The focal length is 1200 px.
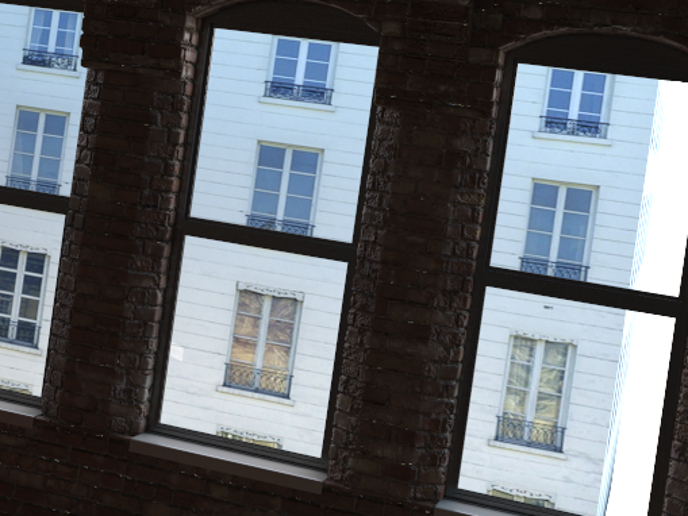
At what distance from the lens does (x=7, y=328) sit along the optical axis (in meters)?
6.05

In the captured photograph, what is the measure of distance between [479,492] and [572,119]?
1711 mm

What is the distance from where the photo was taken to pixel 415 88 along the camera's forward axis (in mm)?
5204

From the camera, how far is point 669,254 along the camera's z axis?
5.20m

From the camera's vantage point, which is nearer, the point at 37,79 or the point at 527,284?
the point at 527,284

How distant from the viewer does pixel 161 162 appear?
5635 mm

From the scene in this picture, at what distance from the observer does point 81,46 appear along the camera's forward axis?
562 cm

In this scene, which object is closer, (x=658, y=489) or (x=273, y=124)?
(x=658, y=489)

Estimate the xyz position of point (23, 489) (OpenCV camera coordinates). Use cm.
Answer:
(-155, 111, 588)

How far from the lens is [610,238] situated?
207 inches

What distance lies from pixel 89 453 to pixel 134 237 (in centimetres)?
105

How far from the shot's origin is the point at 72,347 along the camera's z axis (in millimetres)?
5766

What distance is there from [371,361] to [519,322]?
0.68 meters

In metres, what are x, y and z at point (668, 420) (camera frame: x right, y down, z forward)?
(1.38, 0.69, 5.21)

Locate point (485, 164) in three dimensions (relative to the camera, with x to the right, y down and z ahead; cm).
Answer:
(62, -41, 526)

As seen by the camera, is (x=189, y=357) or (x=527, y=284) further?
(x=189, y=357)

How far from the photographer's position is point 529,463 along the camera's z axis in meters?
5.39

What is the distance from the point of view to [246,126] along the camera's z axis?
5.67m

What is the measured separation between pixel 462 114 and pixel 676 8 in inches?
39.0

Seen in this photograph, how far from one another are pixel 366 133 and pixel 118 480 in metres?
2.01

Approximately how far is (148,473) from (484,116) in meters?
2.28
